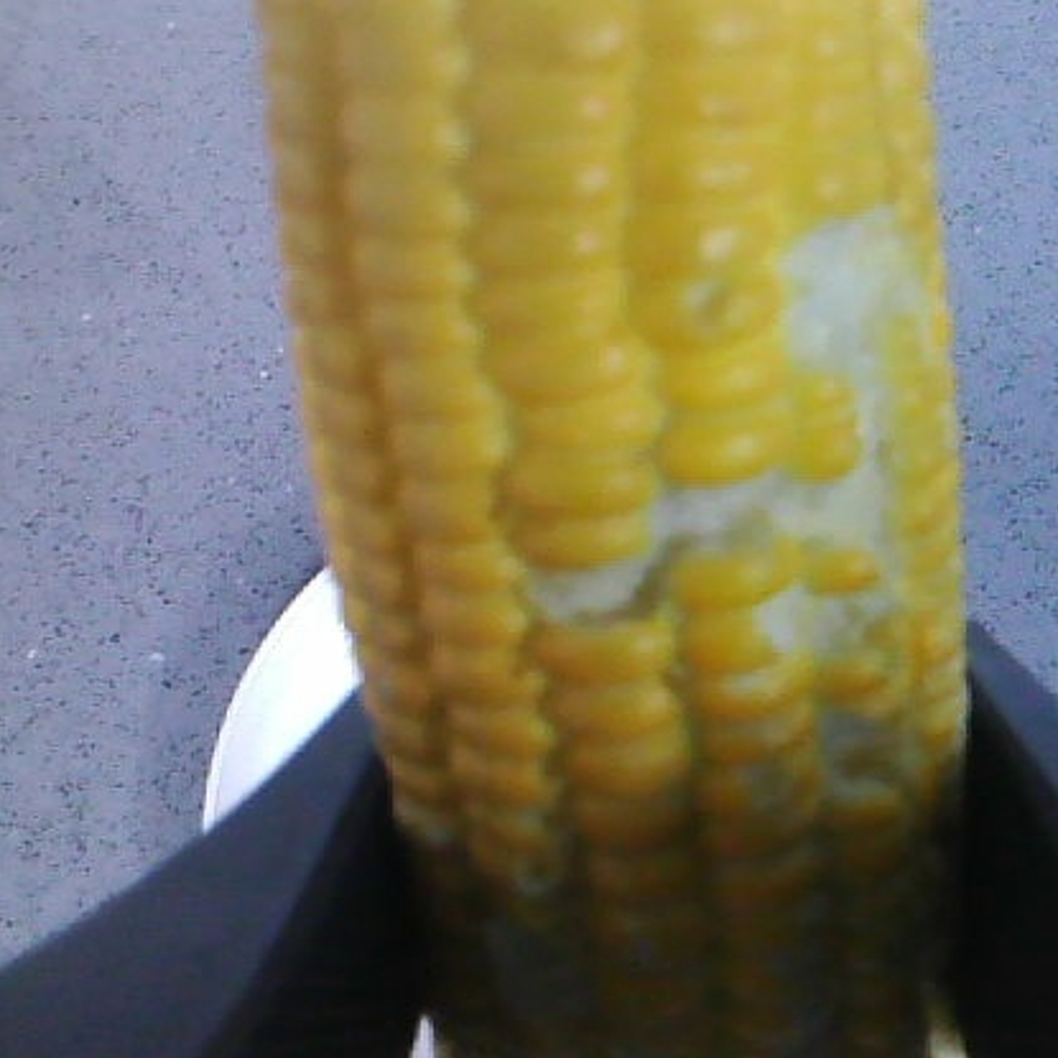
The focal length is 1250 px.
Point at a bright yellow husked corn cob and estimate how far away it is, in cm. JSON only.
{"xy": [600, 131], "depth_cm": 7.5}
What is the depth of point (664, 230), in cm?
7.8
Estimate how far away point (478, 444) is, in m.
0.08
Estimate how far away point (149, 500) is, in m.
0.43
